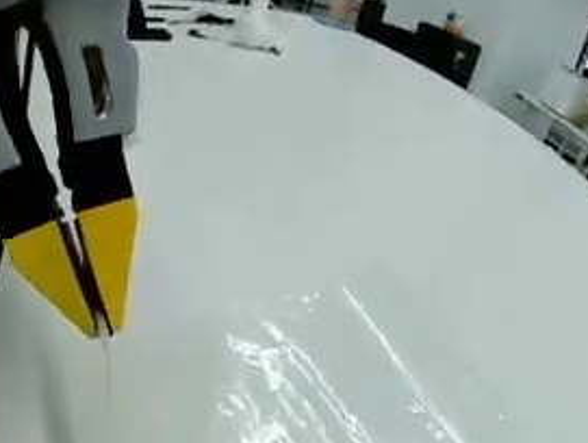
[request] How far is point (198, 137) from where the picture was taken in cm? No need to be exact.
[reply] The depth is 45 cm.
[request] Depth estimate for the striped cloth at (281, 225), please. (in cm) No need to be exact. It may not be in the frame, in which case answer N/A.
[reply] N/A
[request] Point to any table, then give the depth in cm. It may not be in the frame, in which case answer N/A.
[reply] (469, 179), 60 cm
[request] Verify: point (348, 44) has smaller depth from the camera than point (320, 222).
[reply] no
